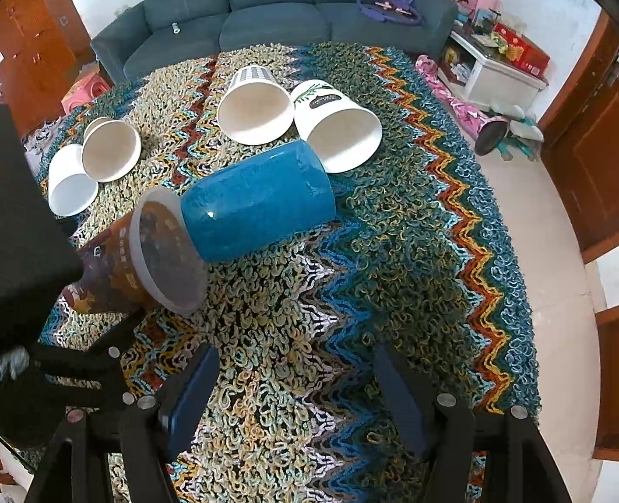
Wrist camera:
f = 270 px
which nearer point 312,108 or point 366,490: point 366,490
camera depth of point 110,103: 12.5 in
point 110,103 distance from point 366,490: 23.8 in
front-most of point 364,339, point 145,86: point 364,339
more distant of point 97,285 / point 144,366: point 144,366
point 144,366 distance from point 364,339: 6.8 in
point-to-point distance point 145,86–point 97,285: 15.2 in
